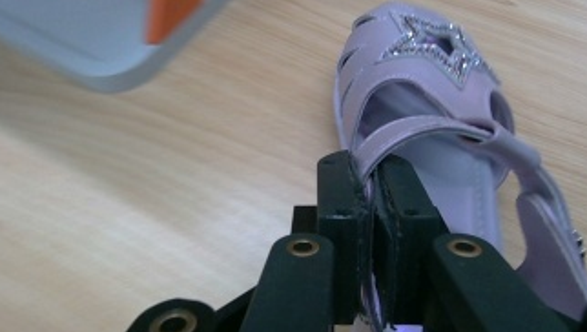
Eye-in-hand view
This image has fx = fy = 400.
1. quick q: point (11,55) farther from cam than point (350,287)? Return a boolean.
true
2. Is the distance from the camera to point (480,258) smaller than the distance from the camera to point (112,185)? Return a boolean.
true
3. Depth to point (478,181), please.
138 millimetres
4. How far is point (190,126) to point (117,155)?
34 millimetres
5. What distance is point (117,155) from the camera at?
184 millimetres
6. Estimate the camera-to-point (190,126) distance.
190 millimetres
